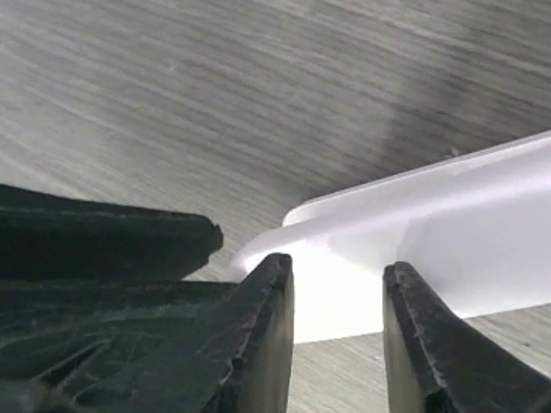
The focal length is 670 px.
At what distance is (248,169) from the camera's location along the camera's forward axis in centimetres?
21.5

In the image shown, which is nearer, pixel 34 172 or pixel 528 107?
pixel 528 107

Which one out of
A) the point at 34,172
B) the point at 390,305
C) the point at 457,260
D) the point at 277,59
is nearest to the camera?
the point at 390,305

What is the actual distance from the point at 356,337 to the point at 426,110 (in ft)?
0.270

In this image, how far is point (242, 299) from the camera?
0.378 feet

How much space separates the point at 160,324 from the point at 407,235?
0.059 meters

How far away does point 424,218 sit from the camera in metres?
0.138

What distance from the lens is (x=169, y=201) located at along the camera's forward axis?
243 mm

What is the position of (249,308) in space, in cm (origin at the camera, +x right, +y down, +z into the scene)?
(-0.4, 1.7, 11.1)

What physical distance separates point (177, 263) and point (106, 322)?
0.044 m

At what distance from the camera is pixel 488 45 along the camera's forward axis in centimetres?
15.5

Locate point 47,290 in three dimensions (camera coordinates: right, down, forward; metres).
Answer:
(-0.047, 0.017, 0.146)

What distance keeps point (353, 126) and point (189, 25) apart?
6.1 centimetres

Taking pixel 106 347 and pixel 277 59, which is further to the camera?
pixel 277 59

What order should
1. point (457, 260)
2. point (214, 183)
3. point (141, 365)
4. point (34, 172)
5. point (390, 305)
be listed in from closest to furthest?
point (141, 365) → point (390, 305) → point (457, 260) → point (214, 183) → point (34, 172)

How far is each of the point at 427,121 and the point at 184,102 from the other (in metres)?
0.084

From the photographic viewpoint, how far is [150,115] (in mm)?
231

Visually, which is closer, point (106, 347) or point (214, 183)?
point (106, 347)

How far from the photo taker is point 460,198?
0.134 m

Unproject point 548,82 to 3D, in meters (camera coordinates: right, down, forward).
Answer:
(0.064, -0.029, 0.151)

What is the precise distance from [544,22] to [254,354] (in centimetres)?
10.4

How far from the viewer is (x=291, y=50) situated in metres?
0.188

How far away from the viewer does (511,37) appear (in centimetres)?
15.2
